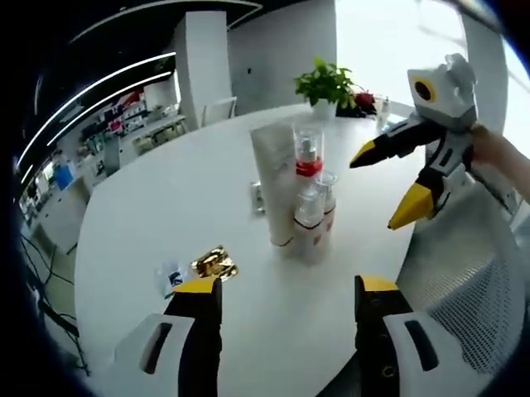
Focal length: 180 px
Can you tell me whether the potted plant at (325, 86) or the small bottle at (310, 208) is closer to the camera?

small bottle

